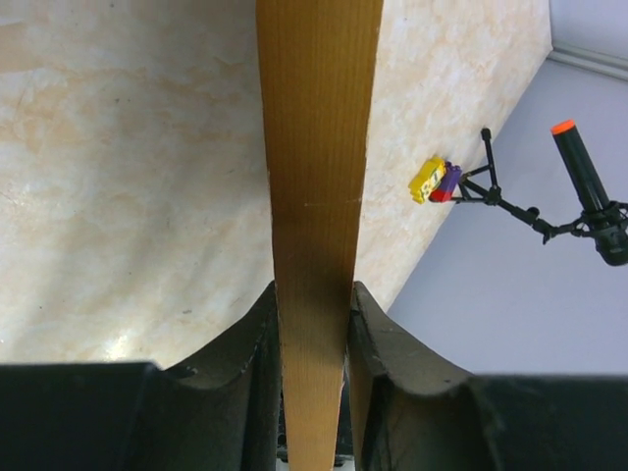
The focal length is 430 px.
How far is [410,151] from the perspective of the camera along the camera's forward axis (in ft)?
2.017

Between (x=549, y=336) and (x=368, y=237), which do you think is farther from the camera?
(x=549, y=336)

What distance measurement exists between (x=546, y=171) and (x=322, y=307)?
2.848ft

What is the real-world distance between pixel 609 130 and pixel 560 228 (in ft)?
0.856

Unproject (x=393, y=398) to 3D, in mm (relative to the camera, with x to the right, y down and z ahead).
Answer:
(13, 27, 70)

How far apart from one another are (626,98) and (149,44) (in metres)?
0.882

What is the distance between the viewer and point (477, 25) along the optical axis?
566 mm

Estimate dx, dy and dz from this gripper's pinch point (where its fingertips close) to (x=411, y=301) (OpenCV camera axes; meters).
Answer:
(0.215, 0.128, 0.790)

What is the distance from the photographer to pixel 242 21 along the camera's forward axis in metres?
0.318

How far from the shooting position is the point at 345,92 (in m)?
0.081

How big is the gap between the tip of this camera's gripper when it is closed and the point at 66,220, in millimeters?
233

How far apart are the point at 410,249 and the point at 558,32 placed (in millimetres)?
509

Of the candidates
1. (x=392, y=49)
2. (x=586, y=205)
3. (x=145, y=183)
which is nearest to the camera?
(x=145, y=183)

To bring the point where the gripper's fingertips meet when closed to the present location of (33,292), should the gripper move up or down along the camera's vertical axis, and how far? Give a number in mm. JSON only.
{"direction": "down", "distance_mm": 23}

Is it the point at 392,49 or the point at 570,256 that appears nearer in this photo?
the point at 392,49

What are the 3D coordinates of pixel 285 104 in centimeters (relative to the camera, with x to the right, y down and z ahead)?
(-0.6, -2.5, 8.3)

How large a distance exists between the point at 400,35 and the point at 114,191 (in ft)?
1.120

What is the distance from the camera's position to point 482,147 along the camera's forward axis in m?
0.814

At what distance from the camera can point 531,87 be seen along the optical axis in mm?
881

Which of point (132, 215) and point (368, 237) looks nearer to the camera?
point (132, 215)

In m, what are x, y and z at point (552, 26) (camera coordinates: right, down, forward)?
(0.456, -0.397, 0.796)

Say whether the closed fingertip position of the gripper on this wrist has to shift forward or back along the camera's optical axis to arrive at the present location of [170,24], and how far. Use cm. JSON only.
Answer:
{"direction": "forward", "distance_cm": 13.2}

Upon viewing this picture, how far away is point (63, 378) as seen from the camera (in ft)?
0.110

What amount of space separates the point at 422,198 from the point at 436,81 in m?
0.190

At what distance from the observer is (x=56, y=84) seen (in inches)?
9.93

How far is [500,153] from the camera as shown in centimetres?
88.8

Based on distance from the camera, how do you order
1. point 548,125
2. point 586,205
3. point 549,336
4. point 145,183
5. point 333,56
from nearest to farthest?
point 333,56, point 145,183, point 586,205, point 549,336, point 548,125
